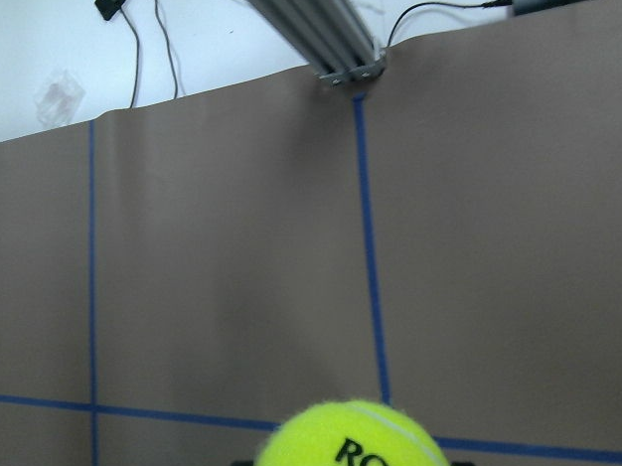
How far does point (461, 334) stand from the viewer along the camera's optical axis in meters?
0.409

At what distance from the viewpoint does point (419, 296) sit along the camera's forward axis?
1.398 feet

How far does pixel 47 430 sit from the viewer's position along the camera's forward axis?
0.571 meters

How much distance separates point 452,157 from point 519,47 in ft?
0.384

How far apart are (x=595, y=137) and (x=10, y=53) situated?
0.906 meters

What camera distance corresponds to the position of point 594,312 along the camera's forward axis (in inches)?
14.70

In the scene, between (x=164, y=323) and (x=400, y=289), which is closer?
(x=400, y=289)

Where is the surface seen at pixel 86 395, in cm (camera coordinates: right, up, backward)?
(-27.1, -19.7, -55.5)

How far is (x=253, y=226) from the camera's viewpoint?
1.639 ft

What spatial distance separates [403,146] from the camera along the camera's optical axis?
17.69 inches

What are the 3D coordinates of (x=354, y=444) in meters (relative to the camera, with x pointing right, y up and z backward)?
(0.012, -0.059, -0.128)

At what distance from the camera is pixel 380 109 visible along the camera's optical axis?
18.22 inches

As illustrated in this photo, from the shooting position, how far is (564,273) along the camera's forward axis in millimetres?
385

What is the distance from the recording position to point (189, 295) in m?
0.519

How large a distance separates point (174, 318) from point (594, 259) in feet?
1.387

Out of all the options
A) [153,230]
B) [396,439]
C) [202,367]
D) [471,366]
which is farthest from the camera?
[153,230]

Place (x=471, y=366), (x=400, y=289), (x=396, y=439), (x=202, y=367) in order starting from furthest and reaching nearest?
(x=202, y=367)
(x=400, y=289)
(x=471, y=366)
(x=396, y=439)

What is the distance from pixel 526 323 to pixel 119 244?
0.457 m

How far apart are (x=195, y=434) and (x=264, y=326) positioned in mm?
142

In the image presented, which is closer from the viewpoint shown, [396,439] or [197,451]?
[396,439]

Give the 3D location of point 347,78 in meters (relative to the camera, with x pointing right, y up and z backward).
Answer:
(0.037, 0.159, -0.472)

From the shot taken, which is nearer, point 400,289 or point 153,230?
point 400,289

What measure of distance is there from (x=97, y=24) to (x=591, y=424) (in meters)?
0.827
